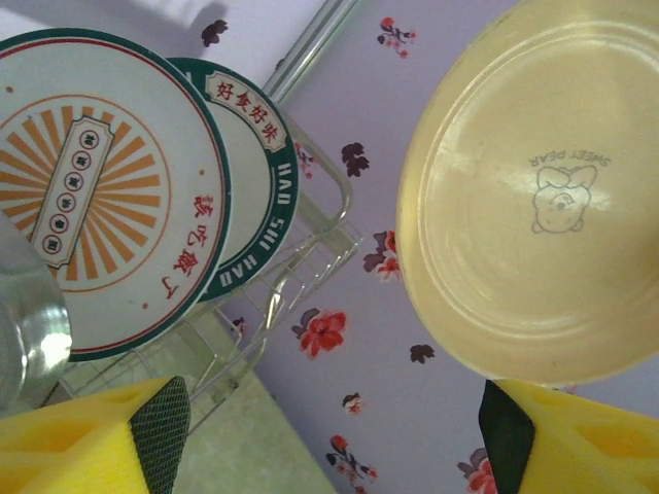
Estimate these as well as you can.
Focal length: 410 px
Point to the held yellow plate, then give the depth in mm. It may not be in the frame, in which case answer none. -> (535, 206), 209 mm
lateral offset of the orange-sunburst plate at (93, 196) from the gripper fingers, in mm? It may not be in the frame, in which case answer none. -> 139 mm to the left
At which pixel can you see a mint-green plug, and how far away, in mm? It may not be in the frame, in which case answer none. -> none
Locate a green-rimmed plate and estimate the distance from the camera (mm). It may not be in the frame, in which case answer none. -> (257, 175), 295 mm
